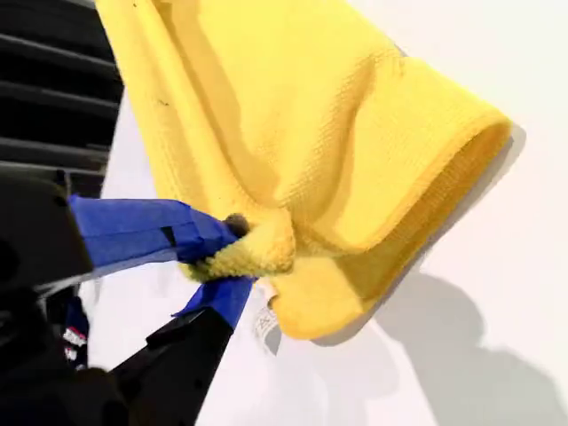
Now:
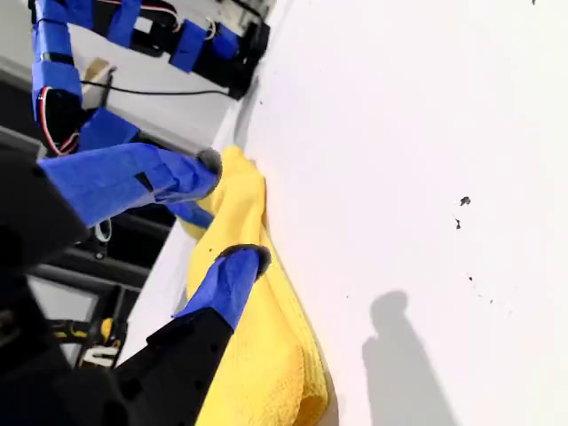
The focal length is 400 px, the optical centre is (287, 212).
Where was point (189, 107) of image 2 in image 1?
out of view
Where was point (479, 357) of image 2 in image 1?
out of view
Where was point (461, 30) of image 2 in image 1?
out of view
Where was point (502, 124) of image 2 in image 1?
out of view
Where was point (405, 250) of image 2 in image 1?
[534, 65]
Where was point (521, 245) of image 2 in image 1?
out of view
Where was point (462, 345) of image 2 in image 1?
out of view
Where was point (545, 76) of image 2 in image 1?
out of view
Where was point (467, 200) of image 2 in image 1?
out of view
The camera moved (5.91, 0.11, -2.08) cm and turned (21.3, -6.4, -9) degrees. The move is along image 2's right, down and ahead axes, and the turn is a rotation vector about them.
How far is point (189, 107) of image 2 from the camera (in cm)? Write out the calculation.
Same point in image 1: out of view, so can't triangulate
Estimated depth ≈ 156.7 cm
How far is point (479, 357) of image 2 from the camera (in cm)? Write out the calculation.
Same point in image 1: out of view, so can't triangulate
Estimated depth ≈ 11.4 cm
